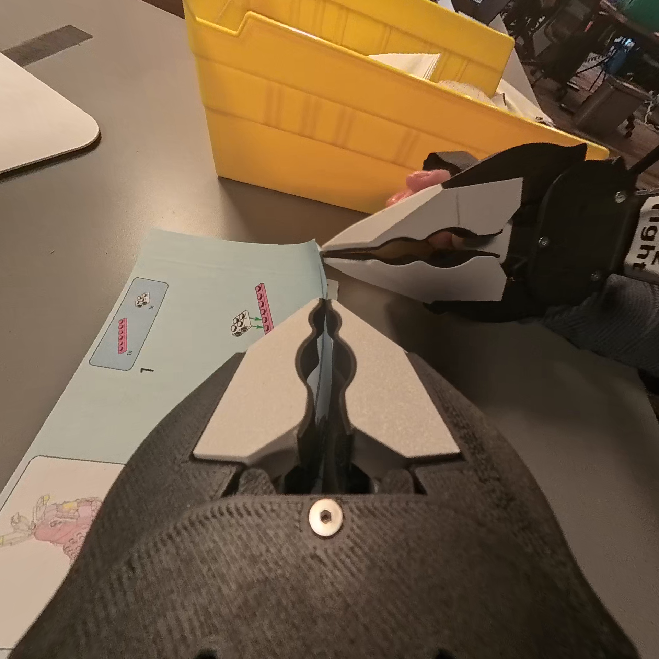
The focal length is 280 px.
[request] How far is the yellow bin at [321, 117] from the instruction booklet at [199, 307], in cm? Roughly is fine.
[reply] 14 centimeters.
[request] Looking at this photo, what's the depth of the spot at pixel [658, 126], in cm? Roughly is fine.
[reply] 353 centimeters.
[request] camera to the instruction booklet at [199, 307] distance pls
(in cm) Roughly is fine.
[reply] 17 centimeters.
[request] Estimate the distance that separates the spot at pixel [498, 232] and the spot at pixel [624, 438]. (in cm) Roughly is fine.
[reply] 20 centimeters.
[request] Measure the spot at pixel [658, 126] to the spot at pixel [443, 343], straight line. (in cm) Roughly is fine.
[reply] 590 centimeters.
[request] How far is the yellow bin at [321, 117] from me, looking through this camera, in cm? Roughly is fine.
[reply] 18 centimeters.
